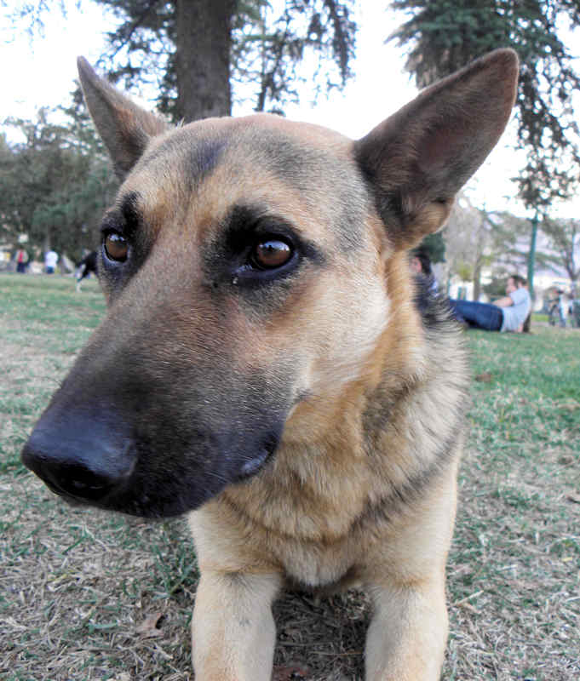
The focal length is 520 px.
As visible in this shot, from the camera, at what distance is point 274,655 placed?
200cm

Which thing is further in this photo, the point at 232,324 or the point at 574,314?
the point at 574,314

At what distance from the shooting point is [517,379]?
21.6 feet

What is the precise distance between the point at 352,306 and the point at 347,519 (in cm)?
83

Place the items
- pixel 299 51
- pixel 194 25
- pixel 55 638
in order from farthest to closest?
pixel 299 51 → pixel 194 25 → pixel 55 638

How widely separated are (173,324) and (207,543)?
1042mm

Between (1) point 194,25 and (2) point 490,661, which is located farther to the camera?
(1) point 194,25

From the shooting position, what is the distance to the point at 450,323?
259 centimetres

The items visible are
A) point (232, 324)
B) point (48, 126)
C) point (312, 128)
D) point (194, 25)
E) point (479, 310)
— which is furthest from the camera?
point (48, 126)

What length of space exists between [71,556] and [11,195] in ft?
123

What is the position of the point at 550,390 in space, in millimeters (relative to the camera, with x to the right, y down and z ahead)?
(2978, 569, 5984)

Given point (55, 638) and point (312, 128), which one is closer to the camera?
point (55, 638)

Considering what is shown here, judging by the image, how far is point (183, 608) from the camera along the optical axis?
7.23ft

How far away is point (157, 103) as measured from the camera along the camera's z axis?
36.3 ft

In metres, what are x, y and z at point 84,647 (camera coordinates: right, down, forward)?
(-0.76, 1.13, 1.93)

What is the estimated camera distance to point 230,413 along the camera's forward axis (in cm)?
155

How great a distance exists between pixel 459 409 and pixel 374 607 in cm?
95

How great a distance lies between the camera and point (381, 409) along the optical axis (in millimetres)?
2072

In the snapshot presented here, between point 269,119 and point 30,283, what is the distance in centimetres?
2389

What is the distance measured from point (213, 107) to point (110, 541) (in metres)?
8.41

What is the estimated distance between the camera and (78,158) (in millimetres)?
31375

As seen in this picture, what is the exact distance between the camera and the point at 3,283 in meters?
21.1

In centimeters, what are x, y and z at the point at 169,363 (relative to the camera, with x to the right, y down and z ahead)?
(-34, 7, 147)
